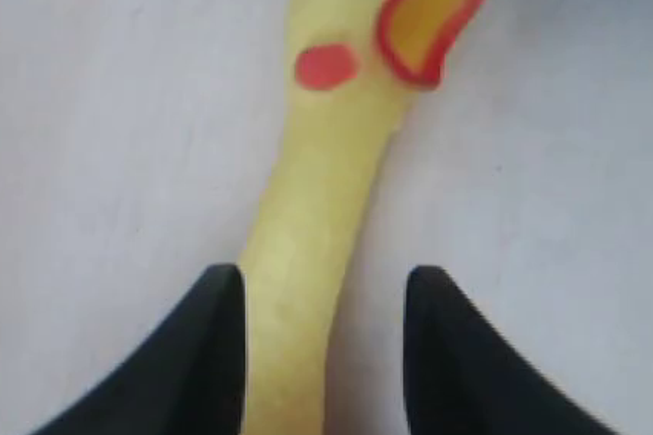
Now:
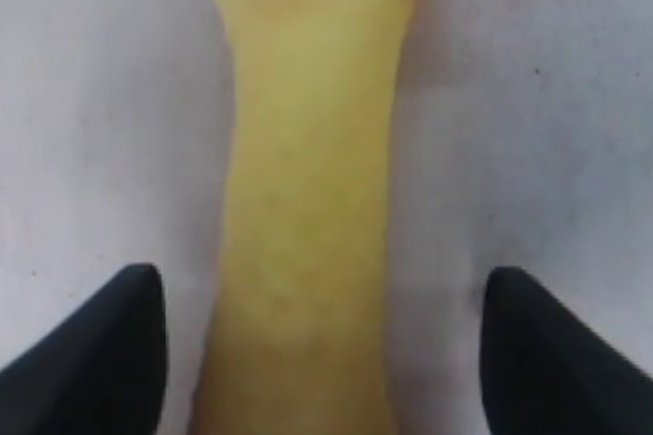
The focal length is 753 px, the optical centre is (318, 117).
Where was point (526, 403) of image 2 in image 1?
on the gripper
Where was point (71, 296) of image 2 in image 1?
[157, 254]
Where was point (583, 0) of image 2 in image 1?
[543, 125]
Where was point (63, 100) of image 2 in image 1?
[178, 121]
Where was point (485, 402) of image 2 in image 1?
[402, 385]
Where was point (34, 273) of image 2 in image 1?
[137, 233]
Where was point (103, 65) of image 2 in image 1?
[208, 102]
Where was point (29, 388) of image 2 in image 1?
on the gripper
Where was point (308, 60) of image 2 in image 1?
[325, 139]
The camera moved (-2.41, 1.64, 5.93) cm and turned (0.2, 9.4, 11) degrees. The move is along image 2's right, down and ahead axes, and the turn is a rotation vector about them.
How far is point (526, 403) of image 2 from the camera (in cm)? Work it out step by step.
In image 1: it moves with the camera, so can't triangulate
Depth ≈ 10.1 cm
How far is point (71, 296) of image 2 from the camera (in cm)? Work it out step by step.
In image 1: (157, 254)
Lens distortion: small
Corrected for the turn = (157, 254) rotated by (-0.2, -9.4, -11) degrees = (54, 305)
Parallax in x = 54 - 71 = -17 px
Pixels from centre = 54 - 318 = -264 px
Depth = (focal length * move right - pixels from centre * move ahead) / parallax = (753 * (-2.41) - (-264) * 5.93) / (-17) = (-1814.73 - (-1565.52)) / (-17) = -249.21 / (-17) = 14.7 cm
